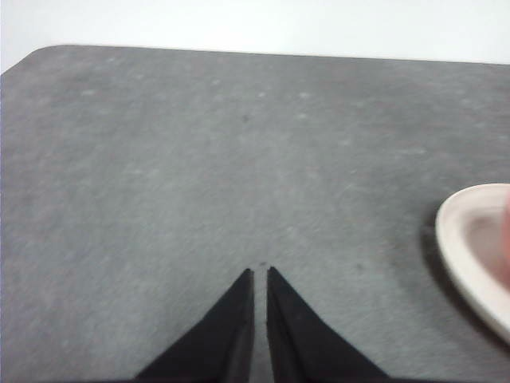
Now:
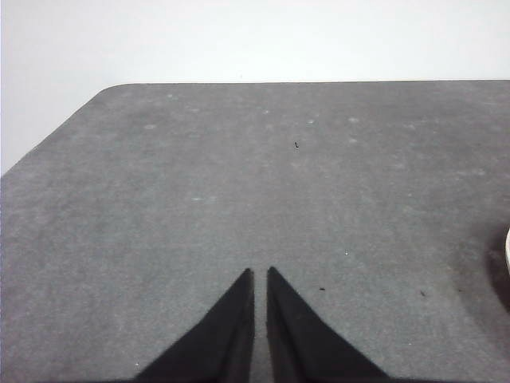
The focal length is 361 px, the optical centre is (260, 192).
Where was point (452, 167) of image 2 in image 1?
[394, 146]
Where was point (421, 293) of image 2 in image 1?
[358, 266]
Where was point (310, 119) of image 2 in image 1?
[260, 92]
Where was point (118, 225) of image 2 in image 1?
[48, 198]
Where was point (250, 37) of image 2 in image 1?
[201, 0]
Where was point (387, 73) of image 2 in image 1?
[340, 48]
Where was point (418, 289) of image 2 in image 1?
[355, 262]
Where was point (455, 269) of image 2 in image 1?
[390, 243]
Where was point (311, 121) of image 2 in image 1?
[261, 94]
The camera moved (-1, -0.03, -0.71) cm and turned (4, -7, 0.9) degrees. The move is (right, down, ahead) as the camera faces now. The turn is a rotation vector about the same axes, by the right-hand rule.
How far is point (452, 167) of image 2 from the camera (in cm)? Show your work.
In image 1: (394, 146)
Lens distortion: small
Corrected for the turn = (394, 146) rotated by (-4, 7, -0.9) degrees = (445, 167)
Parallax in x = 445 - 452 = -7 px, too small to triangulate
Depth ≈ 42.0 cm
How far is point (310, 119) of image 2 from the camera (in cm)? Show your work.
In image 1: (260, 92)
Lens distortion: small
Corrected for the turn = (260, 92) rotated by (-4, 7, -0.9) degrees = (303, 118)
Parallax in x = 303 - 310 = -7 px, too small to triangulate
Depth ≈ 54.5 cm
